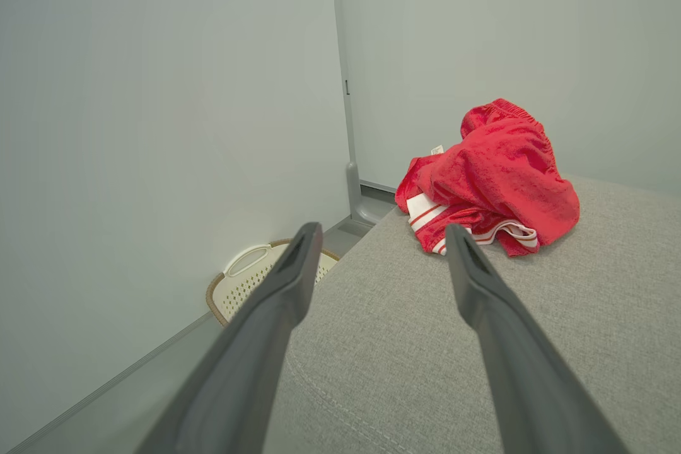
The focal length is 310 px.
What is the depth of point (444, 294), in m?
0.30
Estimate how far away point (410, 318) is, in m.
0.28
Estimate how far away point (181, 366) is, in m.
0.59
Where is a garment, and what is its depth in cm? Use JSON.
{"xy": [488, 186], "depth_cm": 31.7}
